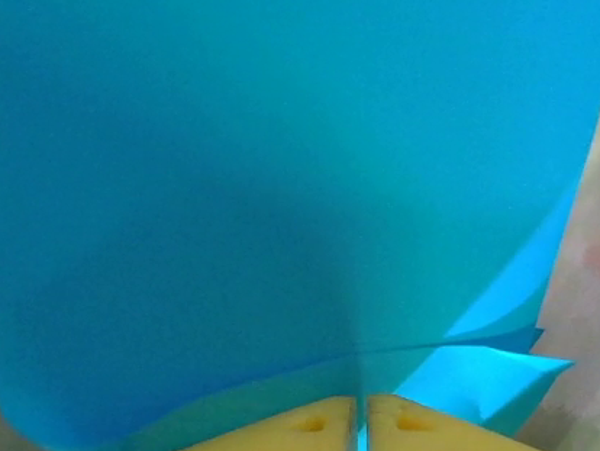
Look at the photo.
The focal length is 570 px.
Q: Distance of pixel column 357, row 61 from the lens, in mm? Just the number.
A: 70
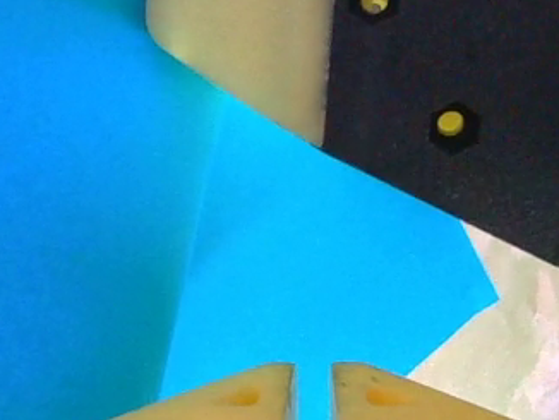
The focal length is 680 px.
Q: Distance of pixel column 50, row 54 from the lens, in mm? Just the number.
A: 96
